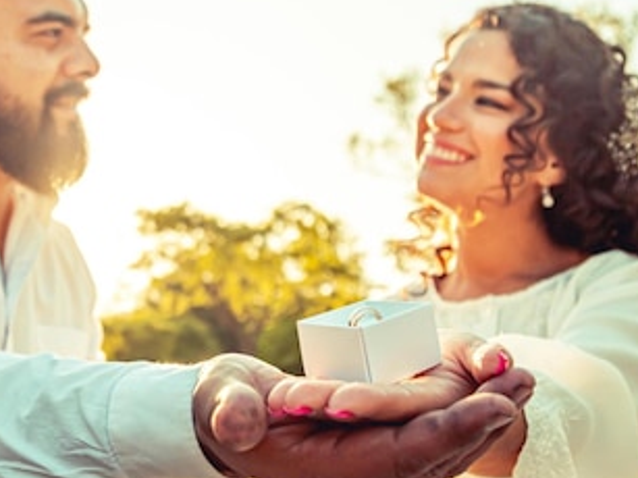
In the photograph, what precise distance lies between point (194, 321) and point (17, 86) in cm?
1620

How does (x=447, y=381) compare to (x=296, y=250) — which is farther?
(x=296, y=250)

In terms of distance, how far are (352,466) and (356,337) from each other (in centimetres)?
20

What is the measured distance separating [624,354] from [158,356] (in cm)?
1480

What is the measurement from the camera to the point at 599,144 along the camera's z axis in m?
3.29

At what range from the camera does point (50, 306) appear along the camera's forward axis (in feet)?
9.54

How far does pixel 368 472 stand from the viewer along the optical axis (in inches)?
57.7

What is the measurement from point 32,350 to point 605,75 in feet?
6.31

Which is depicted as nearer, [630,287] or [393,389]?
[393,389]

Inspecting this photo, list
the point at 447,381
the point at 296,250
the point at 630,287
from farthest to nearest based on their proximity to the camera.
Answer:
the point at 296,250 → the point at 630,287 → the point at 447,381

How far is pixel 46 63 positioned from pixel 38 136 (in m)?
0.20

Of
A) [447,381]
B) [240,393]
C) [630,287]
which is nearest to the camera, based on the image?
[240,393]

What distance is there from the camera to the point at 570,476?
2259 mm

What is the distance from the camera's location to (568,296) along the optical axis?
9.95 feet

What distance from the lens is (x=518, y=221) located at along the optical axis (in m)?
3.28

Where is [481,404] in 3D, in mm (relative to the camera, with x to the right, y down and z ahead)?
(219, 226, 1480)

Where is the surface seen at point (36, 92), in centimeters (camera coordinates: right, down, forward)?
(-78, -40, 279)

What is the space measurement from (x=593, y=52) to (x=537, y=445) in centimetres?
156

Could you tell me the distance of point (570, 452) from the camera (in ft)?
7.65

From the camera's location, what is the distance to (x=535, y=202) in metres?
3.29

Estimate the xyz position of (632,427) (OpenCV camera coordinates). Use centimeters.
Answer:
(71, 43, 250)

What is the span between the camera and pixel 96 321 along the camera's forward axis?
3141 mm

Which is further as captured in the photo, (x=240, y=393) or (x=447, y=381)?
(x=447, y=381)
